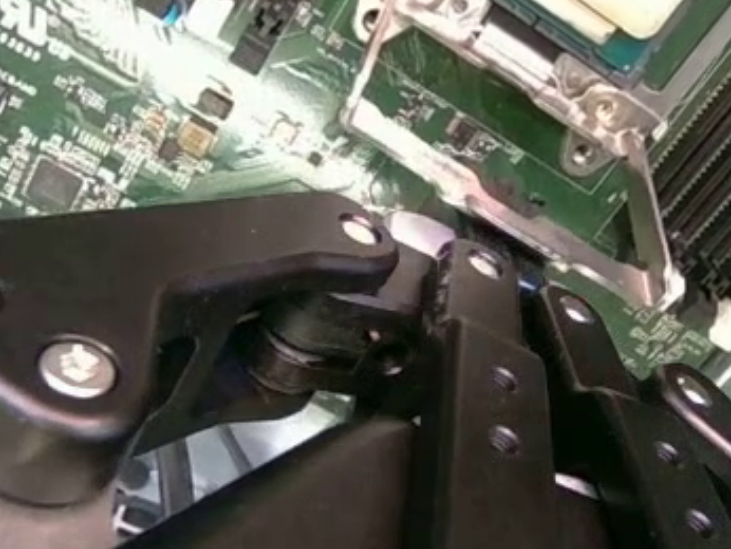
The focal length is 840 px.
Depth check: is the point at [626, 410] in front of the thin steel lever at [651, 205] from the camera's point of view? Return JSON.

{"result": true}

I need to know which of the point at [110, 547] and the point at [17, 134] is farther from the camera. Return JSON.

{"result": "point at [17, 134]"}

How far does the camera sit from the point at [679, 463]? (in m) Return JSON.

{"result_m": 0.092}

